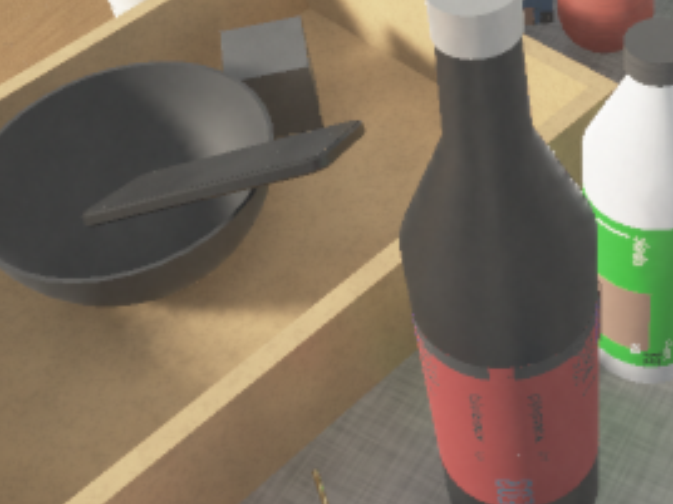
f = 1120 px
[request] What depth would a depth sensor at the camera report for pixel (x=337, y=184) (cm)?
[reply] Approx. 71.5 centimeters
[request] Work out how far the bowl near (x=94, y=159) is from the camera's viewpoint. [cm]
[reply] Approx. 73.2 centimeters
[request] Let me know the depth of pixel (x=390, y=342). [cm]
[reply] Approx. 60.1 centimeters
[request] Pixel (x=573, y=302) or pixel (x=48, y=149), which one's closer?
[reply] Pixel (x=573, y=302)
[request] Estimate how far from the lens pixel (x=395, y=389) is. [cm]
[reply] Approx. 61.0 centimeters
